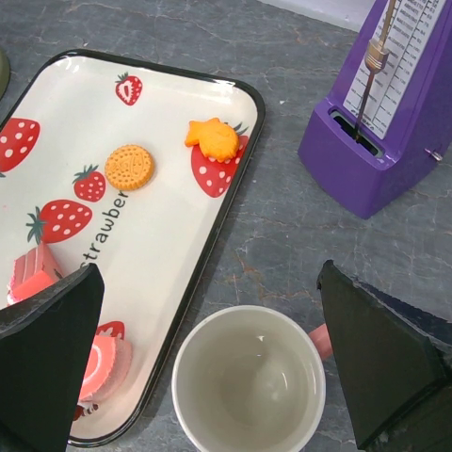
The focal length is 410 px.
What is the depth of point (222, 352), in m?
0.250
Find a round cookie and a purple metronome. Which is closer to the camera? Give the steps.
Round cookie: at (129, 164), depth ≈ 39.2 cm
Purple metronome: at (406, 75), depth ≈ 25.5 cm
Comparison: 25.5 < 39.2
Closer to the camera: purple metronome
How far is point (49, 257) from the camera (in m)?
0.352
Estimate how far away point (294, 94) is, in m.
0.419
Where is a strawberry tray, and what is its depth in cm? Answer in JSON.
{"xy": [101, 103], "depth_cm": 44.1}
